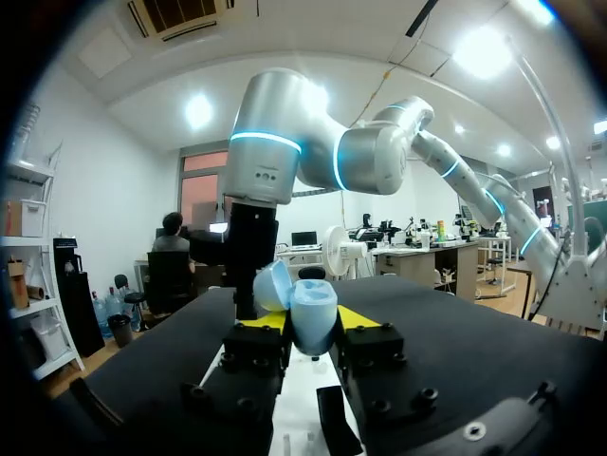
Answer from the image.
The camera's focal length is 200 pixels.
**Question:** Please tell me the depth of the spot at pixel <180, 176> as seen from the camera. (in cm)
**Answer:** ~268.0 centimetres

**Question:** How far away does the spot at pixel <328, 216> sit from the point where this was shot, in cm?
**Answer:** ~276.7 centimetres

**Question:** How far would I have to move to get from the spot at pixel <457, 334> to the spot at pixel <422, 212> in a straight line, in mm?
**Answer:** ~3103 millimetres

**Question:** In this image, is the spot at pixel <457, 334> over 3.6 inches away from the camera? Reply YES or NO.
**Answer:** YES

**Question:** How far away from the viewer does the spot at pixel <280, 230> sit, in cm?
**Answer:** ~271.5 centimetres

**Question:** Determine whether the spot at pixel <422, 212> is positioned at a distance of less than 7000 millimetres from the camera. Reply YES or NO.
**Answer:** YES

